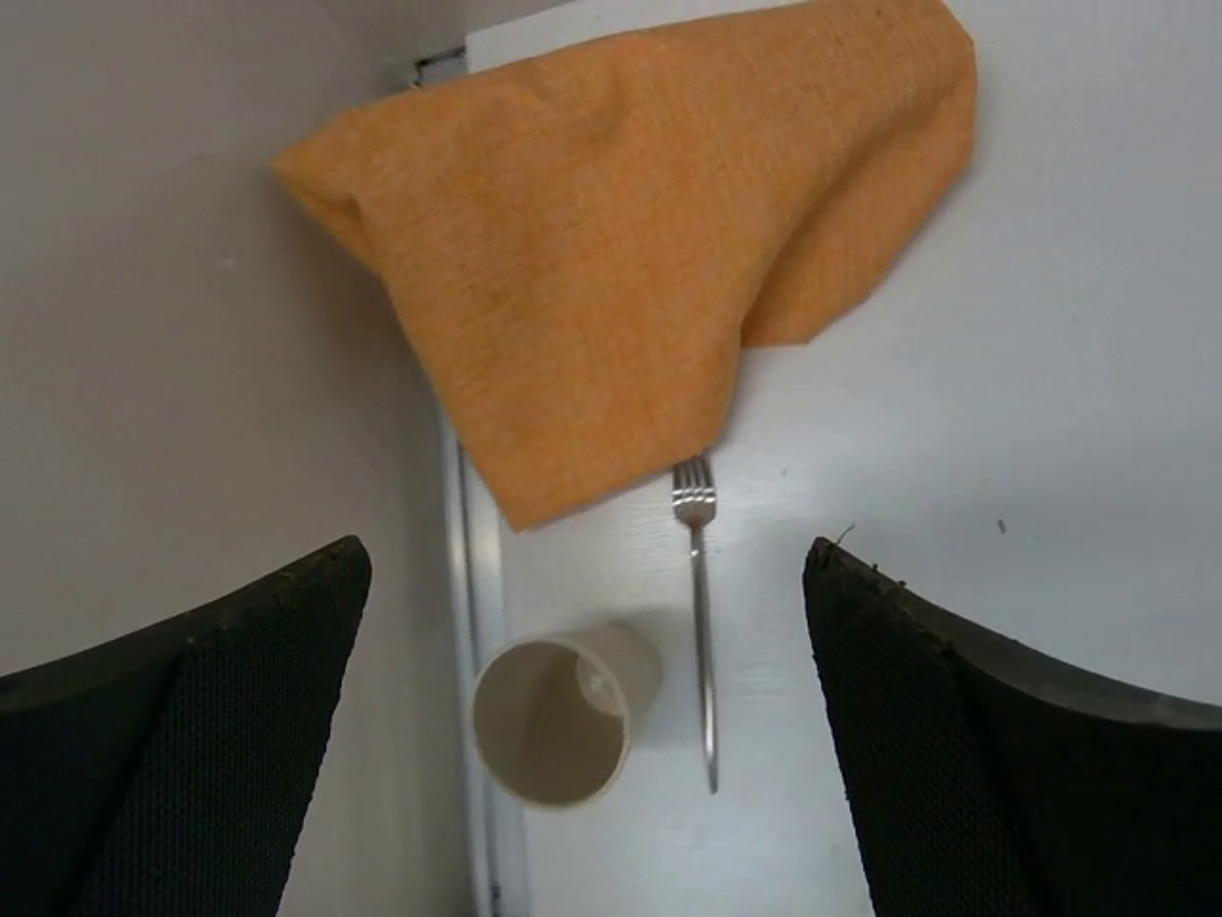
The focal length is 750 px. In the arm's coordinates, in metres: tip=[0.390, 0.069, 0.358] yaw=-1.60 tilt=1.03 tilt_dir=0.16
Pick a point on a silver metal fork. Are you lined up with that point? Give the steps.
Silver metal fork: at (694, 495)
Where the gripper would land if it went straight down: (763, 556)
Gap right in the image ≈ -0.043 m
Gap up in the image ≈ 0.038 m
Image right, in the arm's axes = (cos(yaw), sin(yaw)) = (cos(-1.60), sin(-1.60)) = (-0.029, -1.000)
Image up, in the arm's axes = (-sin(yaw), cos(yaw)) = (1.000, -0.029)
Move = gap right × image right + gap up × image up = -0.043 × (-0.029, -1.000) + 0.038 × (1.000, -0.029) = (0.039, 0.042) m
Goal = tip + move = (0.390, 0.069) + (0.039, 0.042) = (0.429, 0.111) m
Distance to move = √(0.039² + 0.042²) = 0.057 m
Lined up (within 0.02 m)? 0.057 ≥ 0.02, so no
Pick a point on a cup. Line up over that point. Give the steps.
Cup: at (562, 698)
Where the gripper would land if it went straight down: (763, 556)
Gap right in the image ≈ -0.120 m
Gap up in the image ≈ -0.089 m
Image right, in the arm's axes = (cos(yaw), sin(yaw)) = (cos(-1.60), sin(-1.60)) = (-0.029, -1.000)
Image up, in the arm's axes = (-sin(yaw), cos(yaw)) = (1.000, -0.029)
Move = gap right × image right + gap up × image up = -0.120 × (-0.029, -1.000) + (-0.089) × (1.000, -0.029) = (-0.086, 0.123) m
Goal = tip + move = (0.390, 0.069) + (-0.086, 0.123) = (0.304, 0.192) m
Distance to move = √((-0.086)² + 0.123²) = 0.150 m
Already lined up (within 0.02 m)? 0.150 ≥ 0.02, so no
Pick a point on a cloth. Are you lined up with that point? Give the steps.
Cloth: at (587, 220)
Where the gripper would land if it went straight down: (763, 556)
Gap right in the image ≈ -0.090 m
Gap up in the image ≈ 0.193 m
Image right, in the arm's axes = (cos(yaw), sin(yaw)) = (cos(-1.60), sin(-1.60)) = (-0.029, -1.000)
Image up, in the arm's axes = (-sin(yaw), cos(yaw)) = (1.000, -0.029)
Move = gap right × image right + gap up × image up = -0.090 × (-0.029, -1.000) + 0.193 × (1.000, -0.029) = (0.196, 0.084) m
Goal = tip + move = (0.390, 0.069) + (0.196, 0.084) = (0.586, 0.153) m
Distance to move = √(0.196² + 0.084²) = 0.213 m
Lined up (within 0.02 m)? 0.213 ≥ 0.02, so no
